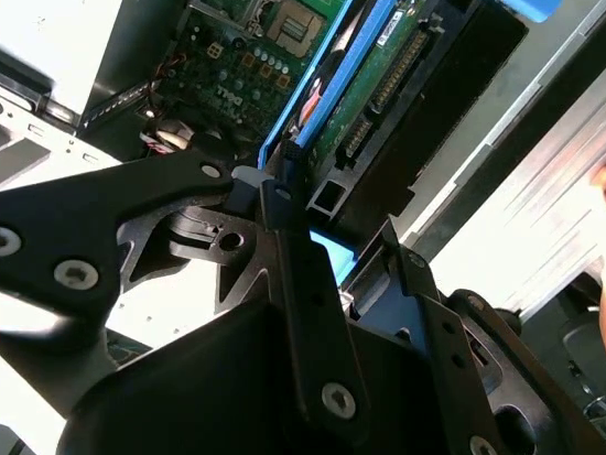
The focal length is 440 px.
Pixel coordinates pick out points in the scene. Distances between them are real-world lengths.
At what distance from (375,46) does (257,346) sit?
0.10 metres

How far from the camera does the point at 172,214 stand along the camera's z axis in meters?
0.10

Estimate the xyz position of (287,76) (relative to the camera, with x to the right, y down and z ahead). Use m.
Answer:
(-0.015, -0.140, 0.402)

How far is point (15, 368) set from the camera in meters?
0.06

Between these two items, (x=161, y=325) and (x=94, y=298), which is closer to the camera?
(x=94, y=298)

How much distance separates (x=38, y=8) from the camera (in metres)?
0.25

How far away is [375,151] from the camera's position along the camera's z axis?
0.404 feet

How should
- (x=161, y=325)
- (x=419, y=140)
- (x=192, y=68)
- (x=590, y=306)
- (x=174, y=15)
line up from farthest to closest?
(x=590, y=306) > (x=161, y=325) > (x=192, y=68) > (x=174, y=15) > (x=419, y=140)

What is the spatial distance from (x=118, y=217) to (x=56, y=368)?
0.096 feet

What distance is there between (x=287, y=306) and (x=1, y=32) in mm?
291

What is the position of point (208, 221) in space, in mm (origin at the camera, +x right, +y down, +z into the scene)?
(-23, -1, 108)

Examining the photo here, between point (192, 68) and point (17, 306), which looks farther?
point (192, 68)

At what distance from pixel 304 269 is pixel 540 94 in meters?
0.23

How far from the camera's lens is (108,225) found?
0.08 metres

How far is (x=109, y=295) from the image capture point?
0.225 ft

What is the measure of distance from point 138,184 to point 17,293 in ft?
0.12

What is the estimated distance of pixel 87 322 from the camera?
65 millimetres

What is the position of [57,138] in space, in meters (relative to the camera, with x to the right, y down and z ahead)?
(-0.160, -0.058, 0.280)

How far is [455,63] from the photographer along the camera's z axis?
111mm

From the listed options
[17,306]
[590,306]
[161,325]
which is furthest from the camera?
[590,306]

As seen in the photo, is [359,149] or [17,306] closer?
[17,306]

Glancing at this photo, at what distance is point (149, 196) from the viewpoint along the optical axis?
0.09 m
